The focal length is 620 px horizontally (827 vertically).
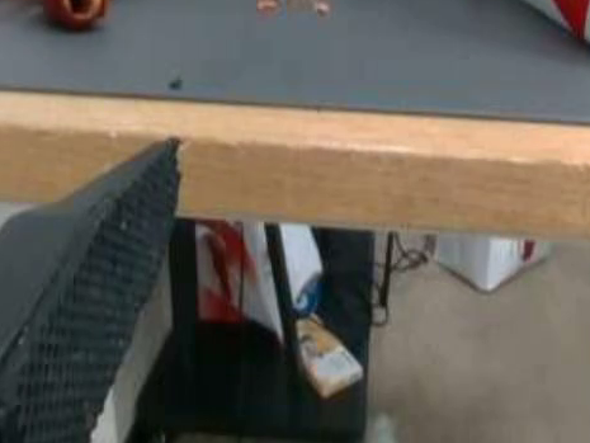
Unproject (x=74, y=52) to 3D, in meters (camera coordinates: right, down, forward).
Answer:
(-0.100, -0.059, 0.294)

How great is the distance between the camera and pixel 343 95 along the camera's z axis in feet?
0.802

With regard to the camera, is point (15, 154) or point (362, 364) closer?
point (15, 154)

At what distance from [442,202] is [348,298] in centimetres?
125.2

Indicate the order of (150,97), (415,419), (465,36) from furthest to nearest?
(415,419)
(465,36)
(150,97)

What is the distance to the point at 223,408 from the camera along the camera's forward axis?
123.4cm

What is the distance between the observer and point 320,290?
1461 mm

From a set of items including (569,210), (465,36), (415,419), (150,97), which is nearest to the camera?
(569,210)

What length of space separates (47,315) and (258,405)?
3.842 feet

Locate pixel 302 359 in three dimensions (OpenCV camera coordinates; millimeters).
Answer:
(20, 206, 1279)

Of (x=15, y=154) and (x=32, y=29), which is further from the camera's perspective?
(x=32, y=29)

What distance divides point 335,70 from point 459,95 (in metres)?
0.060

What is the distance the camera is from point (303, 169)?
8.26 inches

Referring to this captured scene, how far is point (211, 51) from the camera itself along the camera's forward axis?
29.7 cm

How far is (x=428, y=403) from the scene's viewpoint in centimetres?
130.3

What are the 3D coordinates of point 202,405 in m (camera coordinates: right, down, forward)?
(-0.170, 0.259, 1.242)

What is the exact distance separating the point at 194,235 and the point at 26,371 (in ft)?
4.001

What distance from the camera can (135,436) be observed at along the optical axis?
4.011ft

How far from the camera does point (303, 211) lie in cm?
21.4

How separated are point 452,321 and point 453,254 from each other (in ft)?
0.660

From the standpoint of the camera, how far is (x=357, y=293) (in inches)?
57.62

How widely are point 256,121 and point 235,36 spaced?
107mm

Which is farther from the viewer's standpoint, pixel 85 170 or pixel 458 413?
pixel 458 413
